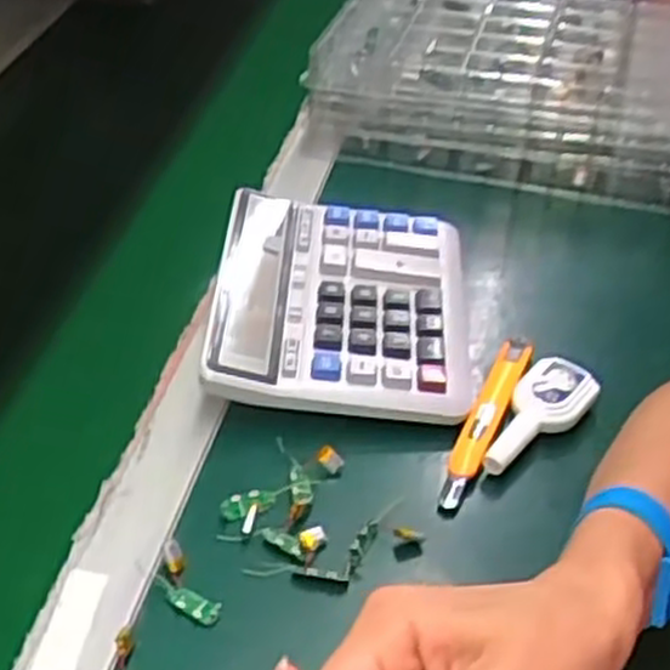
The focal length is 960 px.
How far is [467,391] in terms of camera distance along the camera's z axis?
1.817 ft

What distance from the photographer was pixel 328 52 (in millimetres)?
724

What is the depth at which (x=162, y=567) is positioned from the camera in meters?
0.473

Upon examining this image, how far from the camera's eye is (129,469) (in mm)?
528

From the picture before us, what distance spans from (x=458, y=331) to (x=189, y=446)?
6.94 inches

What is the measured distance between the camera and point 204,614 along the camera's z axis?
45.7 cm

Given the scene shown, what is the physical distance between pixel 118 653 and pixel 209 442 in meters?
0.134

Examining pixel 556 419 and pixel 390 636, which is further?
pixel 556 419

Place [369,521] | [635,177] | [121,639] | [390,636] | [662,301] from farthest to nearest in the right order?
[635,177], [662,301], [369,521], [121,639], [390,636]

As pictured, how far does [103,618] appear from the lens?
454 mm

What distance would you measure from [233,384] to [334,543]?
108 mm

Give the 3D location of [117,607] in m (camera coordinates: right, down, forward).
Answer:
(-0.105, 0.131, 0.457)

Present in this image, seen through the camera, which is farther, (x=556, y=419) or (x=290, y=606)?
(x=556, y=419)

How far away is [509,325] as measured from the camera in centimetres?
60.6

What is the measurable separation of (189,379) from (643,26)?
0.475m

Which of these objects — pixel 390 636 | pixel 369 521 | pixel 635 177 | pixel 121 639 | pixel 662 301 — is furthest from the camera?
pixel 635 177

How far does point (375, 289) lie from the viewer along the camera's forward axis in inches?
23.46

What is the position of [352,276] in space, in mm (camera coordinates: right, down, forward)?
(11, -37, 603)

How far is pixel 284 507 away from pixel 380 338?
122mm

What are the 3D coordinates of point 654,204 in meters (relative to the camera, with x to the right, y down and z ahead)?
(0.236, -0.096, 0.713)

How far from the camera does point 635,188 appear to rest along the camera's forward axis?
71.0 cm

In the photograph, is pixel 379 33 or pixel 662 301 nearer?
pixel 662 301
